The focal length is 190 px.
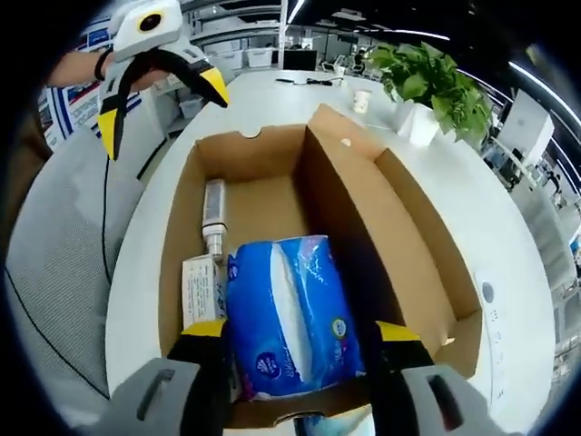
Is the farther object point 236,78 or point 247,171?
point 236,78

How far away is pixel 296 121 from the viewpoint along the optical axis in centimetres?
42.6

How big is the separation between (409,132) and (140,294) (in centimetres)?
66.6

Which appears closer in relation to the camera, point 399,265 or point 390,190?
point 399,265

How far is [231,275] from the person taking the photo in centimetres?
15.4

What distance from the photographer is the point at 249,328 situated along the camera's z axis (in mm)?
121

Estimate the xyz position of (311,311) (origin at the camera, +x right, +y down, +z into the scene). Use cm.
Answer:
(0.8, 5.4, 12.8)

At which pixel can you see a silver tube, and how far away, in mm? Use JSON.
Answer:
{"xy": [214, 214], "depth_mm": 207}

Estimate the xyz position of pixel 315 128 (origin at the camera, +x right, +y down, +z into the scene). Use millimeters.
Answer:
(21, -142, 230)

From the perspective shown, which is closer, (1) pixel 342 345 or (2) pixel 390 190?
(1) pixel 342 345

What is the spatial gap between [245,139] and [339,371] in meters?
0.266

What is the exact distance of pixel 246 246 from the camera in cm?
16.0

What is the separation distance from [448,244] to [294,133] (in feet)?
0.817

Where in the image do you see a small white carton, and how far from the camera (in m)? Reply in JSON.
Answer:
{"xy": [201, 292], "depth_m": 0.124}

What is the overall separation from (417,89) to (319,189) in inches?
13.18

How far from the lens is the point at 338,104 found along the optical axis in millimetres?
540

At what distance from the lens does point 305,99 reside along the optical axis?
1.798 ft

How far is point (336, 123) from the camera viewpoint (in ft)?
0.773

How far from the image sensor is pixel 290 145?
0.244m
